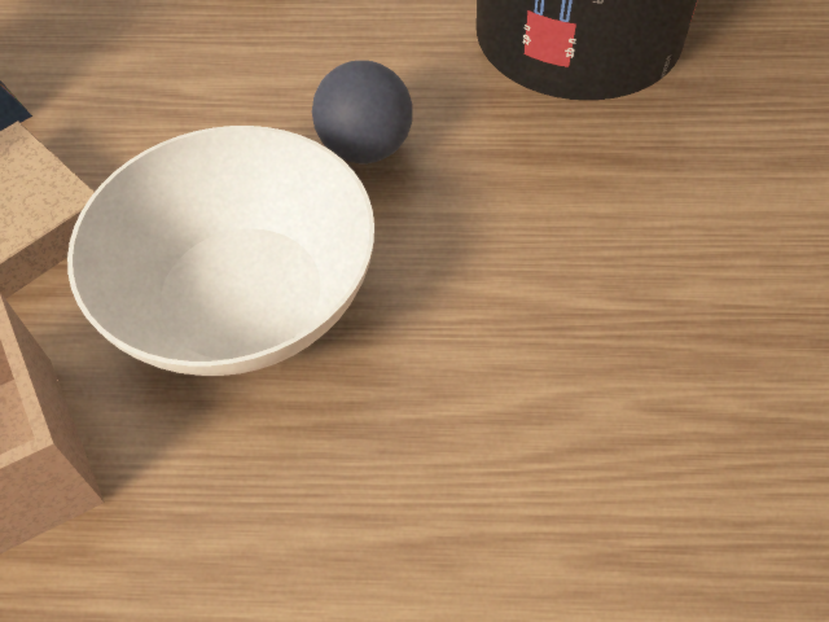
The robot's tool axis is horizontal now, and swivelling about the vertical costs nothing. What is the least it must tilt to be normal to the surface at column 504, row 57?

about 1°

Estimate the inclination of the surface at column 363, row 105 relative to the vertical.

about 51°

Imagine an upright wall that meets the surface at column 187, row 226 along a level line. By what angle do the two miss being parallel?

about 43°

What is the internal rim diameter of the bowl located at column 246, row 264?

about 9 cm

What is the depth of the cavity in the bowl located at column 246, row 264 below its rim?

about 3 cm

